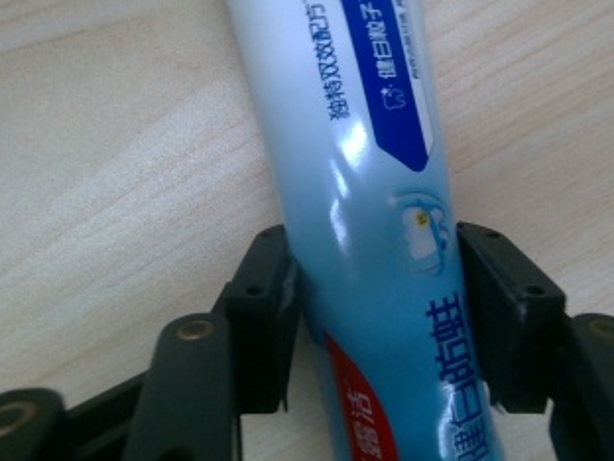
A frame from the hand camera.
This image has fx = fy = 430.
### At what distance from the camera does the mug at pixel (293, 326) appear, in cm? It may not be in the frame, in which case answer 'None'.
None

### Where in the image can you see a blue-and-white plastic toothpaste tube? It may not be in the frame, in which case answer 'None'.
(372, 221)

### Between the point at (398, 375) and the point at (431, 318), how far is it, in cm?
about 1.2 centimeters

